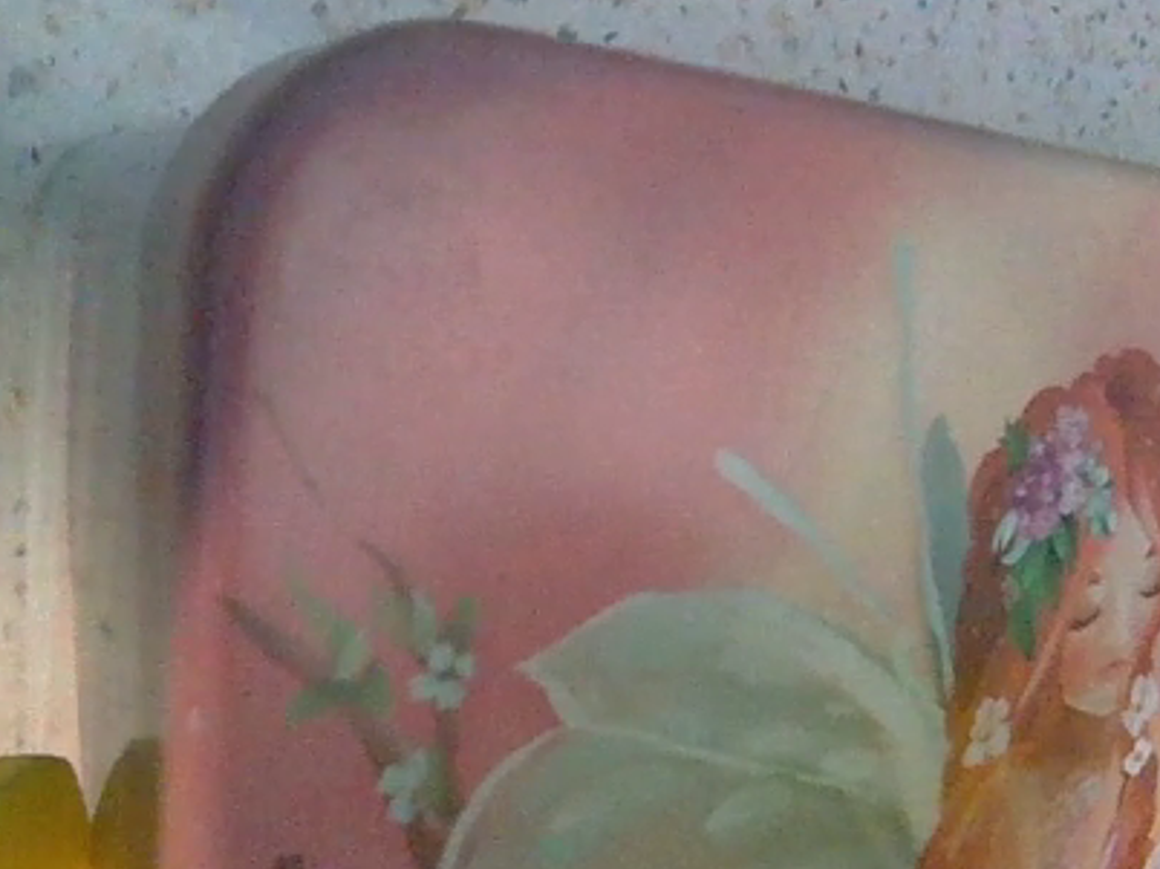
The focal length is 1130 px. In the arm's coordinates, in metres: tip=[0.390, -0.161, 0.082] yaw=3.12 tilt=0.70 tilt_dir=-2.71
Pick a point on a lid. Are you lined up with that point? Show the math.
Lid: at (662, 472)
Going straight down, the gripper lands at: (647, 824)
Gap right in the picture ≈ -0.009 m
Gap up in the picture ≈ 0.034 m
Picture right, in the arm's axes = (cos(yaw), sin(yaw)) = (cos(3.12), sin(3.12)) = (-1.000, 0.022)
Picture up, in the arm's axes = (-sin(yaw), cos(yaw)) = (-0.022, -1.000)
Move = gap right × picture right + gap up × picture up = -0.009 × (-1.000, 0.022) + 0.034 × (-0.022, -1.000) = (0.008, -0.034) m
Target = tip + move = (0.390, -0.161) + (0.008, -0.034) = (0.398, -0.195) m
Length of the move = √(0.008² + (-0.034)²) = 0.035 m
Lined up (within 0.02 m)? 0.035 ≥ 0.02, so no
